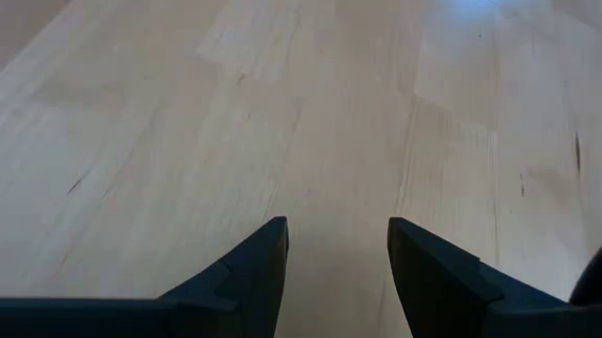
Query: What's the distance from my viewpoint to pixel (383, 241)? (Unit: centimeters)
Result: 12.2
Query: Estimate the camera's range to pixel (518, 195). (Unit: centimeters)
Result: 15.1
Query: Which is farther away in this picture, pixel (295, 256) or pixel (479, 49)?
Result: pixel (479, 49)
Query: From the camera's point of view, which is nearer: pixel (324, 14) or pixel (250, 146)?
Result: pixel (250, 146)
Query: Camera-to-pixel (57, 17) range? (Unit: centimeters)
Result: 12.1
Query: how far apart pixel (57, 17) and pixel (295, 256)
(Unit: centimeters)
Result: 11.9
Query: I need the actual distance from pixel (324, 14) to pixel (479, 49), not the on-screen one. (Unit: centimeters)
Result: 9.3
